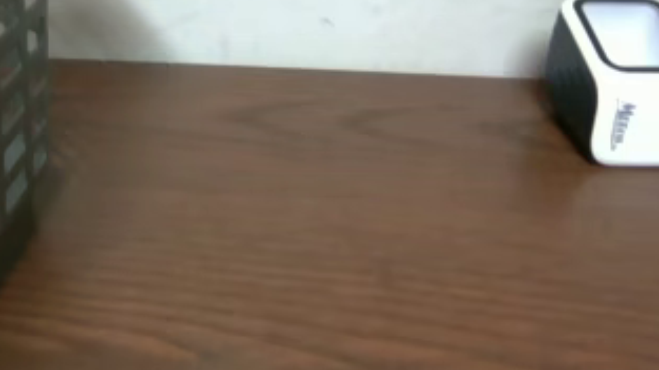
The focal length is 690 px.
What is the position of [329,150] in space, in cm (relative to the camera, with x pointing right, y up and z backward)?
(-0.2, 2.5, -49.8)

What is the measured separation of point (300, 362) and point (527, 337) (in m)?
0.116

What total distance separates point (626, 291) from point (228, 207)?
23.0 cm

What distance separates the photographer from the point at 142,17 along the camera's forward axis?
583mm

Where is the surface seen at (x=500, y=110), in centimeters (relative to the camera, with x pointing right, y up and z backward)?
(13.5, 6.1, -57.5)

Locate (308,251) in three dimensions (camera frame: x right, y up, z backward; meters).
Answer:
(-0.013, -0.038, -0.398)

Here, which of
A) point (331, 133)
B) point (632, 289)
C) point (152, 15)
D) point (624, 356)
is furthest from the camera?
point (152, 15)

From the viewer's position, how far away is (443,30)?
60.3 cm

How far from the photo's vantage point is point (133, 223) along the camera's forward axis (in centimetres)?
40.3

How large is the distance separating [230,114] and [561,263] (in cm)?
26.1

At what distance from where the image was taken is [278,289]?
0.366 metres

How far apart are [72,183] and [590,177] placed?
1.154ft

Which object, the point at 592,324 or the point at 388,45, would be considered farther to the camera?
the point at 388,45

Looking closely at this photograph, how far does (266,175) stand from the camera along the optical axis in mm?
463

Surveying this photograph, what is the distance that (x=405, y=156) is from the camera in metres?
0.499

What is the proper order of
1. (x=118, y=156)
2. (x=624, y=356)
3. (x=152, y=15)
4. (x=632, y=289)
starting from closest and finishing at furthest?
(x=624, y=356)
(x=632, y=289)
(x=118, y=156)
(x=152, y=15)

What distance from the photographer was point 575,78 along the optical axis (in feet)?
1.706

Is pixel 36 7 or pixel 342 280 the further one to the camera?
pixel 342 280

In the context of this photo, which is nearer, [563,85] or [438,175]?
[438,175]

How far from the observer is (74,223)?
397 mm

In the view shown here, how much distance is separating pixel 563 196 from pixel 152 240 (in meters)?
0.268

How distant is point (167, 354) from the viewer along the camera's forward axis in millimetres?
318

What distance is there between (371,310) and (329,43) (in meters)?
0.310
